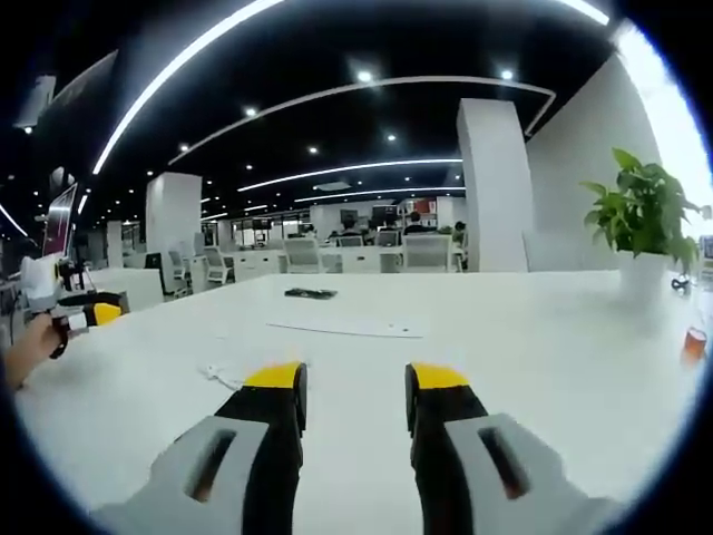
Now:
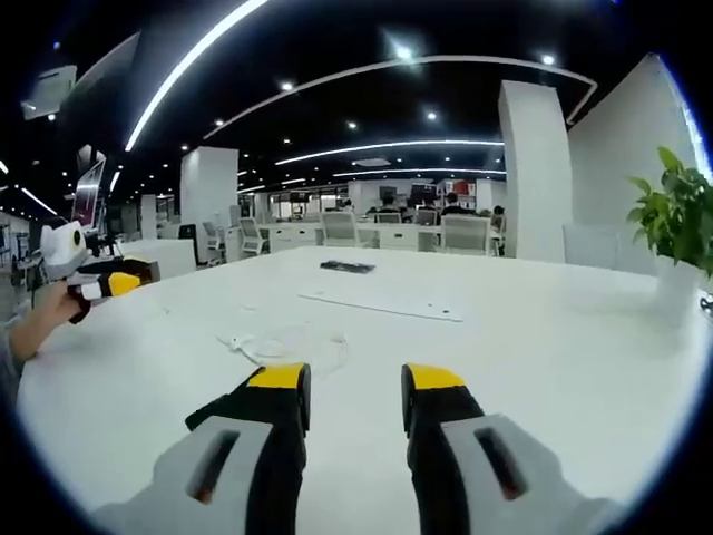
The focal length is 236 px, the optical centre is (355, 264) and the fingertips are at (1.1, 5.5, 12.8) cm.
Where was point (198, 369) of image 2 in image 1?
[179, 397]
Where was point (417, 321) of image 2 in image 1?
[380, 341]
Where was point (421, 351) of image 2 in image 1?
[386, 368]
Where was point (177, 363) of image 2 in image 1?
[158, 393]
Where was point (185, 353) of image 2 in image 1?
[164, 383]
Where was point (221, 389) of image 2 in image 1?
[203, 413]
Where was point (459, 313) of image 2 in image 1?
[420, 330]
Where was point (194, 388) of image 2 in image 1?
[173, 417]
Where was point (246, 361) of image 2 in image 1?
[223, 387]
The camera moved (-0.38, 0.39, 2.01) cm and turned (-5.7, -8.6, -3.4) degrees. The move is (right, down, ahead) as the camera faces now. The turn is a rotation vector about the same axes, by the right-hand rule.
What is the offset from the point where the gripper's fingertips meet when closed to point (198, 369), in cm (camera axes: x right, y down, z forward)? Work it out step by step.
Same point in image 1: (179, 397)
Lens distortion: too large to triangulate
Depth ≈ 19.0 cm
Right of the camera ≈ -16.5 cm
Down from the camera ≈ 11.1 cm
Offset = (right, down, depth) - fingertips = (-16.5, 11.1, 19.0) - (1.1, 5.5, 12.8) = (-17.6, 5.6, 6.2) cm
Between the fingers? no
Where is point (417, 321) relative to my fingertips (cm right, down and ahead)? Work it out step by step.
Same point in image 1: (380, 341)
Lens distortion: small
With the camera's turn undone = (380, 341) rotated by (5.7, 8.6, 3.4) degrees = (411, 320)
Parallax in x = 411 - 417 = -6 px, too small to triangulate
Depth ≈ 32.0 cm
Right of the camera ≈ 8.8 cm
Down from the camera ≈ 8.1 cm
Offset = (right, down, depth) - fingertips = (8.8, 8.1, 32.0) - (1.1, 5.5, 12.8) = (7.7, 2.6, 19.2) cm
Between the fingers? no
